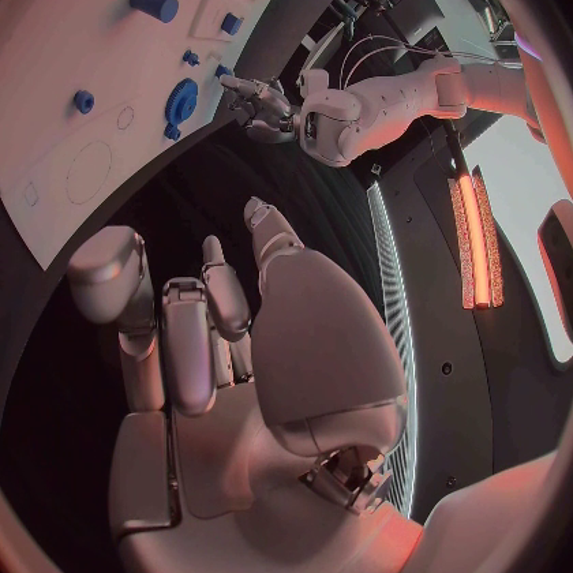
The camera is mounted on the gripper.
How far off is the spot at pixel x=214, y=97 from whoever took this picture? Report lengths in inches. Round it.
I'd say 10 in.
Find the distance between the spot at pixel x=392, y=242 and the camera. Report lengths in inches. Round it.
Somewhere near 71 in.
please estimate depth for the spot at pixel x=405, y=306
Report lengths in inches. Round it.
The spot at pixel x=405, y=306 sits about 54 in away.
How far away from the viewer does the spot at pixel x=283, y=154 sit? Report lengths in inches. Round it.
45 in.
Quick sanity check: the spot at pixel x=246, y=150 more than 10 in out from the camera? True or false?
True.
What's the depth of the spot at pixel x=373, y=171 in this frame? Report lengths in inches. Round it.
The camera is 97 in from the spot at pixel x=373, y=171.
